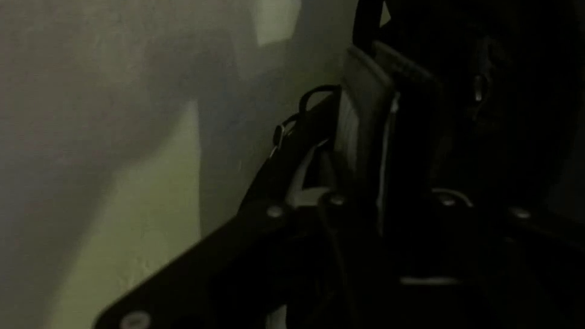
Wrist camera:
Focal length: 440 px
Work out how far the wallet at (366, 109) is from the camera's viewpoint. Roughly is fine. Don't use digits.
Answer:
one hundred thirty-eight millimetres
Do you think the spot at (155, 101) or the spot at (249, 146) is closer to the camera?
Answer:
the spot at (155, 101)
How far from the spot at (27, 88) is the spot at (104, 151)? Roughly is fine. Don't use digits.
Answer:
forty-one millimetres
What's the depth to the spot at (27, 88)? Roughly is fine. Don't use digits.
Answer:
one hundred seventy-eight millimetres
Out of the spot at (104, 151) and the spot at (6, 192), which is closer in?
Answer:
the spot at (6, 192)
Camera-wise, the spot at (326, 7) or the spot at (51, 65), which is closer?
Answer:
the spot at (51, 65)
If you stretched a string from the spot at (155, 101) straight to the wallet at (366, 109), how long would it be? Roughly is fine. Don't use digits.
Answer:
one hundred thirty-four millimetres
